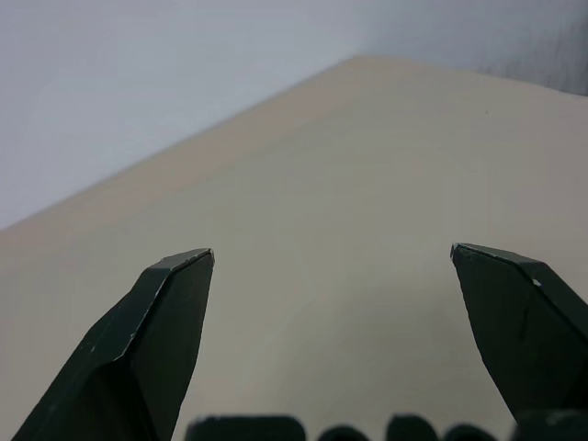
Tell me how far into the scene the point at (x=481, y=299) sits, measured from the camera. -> 3.5 inches
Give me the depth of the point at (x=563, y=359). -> 2.5 inches
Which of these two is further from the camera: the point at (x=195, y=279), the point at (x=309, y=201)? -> The point at (x=309, y=201)
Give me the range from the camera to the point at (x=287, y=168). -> 15.3 inches
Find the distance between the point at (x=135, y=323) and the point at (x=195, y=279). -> 1.0 inches
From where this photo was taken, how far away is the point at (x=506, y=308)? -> 3.1 inches
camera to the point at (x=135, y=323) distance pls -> 2.5 inches
